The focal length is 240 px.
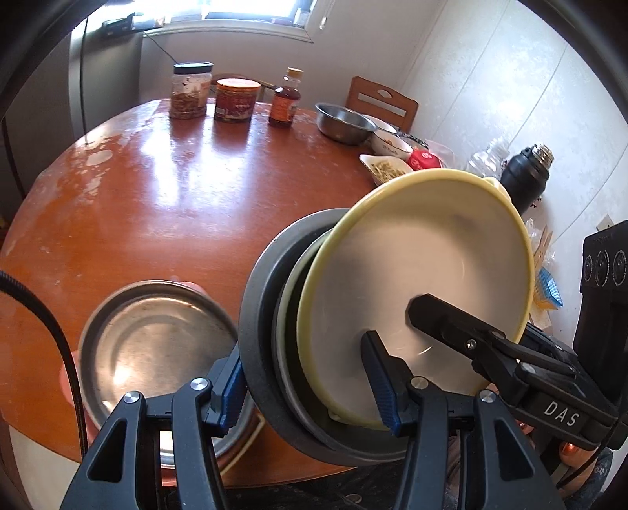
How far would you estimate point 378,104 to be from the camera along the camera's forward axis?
3.389 feet

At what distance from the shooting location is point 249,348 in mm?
90

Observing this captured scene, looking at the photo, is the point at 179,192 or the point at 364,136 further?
the point at 364,136

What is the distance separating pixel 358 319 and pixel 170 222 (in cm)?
25.7

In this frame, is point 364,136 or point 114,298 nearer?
point 114,298

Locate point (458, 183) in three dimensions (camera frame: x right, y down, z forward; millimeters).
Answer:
(57, -35, 76)

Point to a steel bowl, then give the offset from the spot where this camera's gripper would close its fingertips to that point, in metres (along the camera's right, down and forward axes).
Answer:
(258, 314), offset (-0.021, -0.019, -0.036)

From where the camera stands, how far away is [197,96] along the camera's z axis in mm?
389

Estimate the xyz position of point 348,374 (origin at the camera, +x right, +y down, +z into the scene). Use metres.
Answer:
(0.017, 0.047, 0.105)

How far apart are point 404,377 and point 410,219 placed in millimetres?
66

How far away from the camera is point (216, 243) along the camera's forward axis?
0.848 ft

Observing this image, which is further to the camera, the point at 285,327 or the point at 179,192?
the point at 179,192

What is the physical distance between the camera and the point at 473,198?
0.264ft

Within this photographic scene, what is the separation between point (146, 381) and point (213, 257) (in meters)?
0.150

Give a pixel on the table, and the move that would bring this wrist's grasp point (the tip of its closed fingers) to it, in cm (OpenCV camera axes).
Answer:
(157, 203), offset (-20.5, -12.7, 13.2)

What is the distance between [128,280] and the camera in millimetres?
198

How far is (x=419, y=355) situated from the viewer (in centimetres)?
12.1

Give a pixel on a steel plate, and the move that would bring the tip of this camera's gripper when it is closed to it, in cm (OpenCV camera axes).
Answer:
[157, 352], offset (-11.9, 2.6, 2.0)

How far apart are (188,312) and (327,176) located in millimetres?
341

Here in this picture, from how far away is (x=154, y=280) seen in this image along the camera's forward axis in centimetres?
15.5
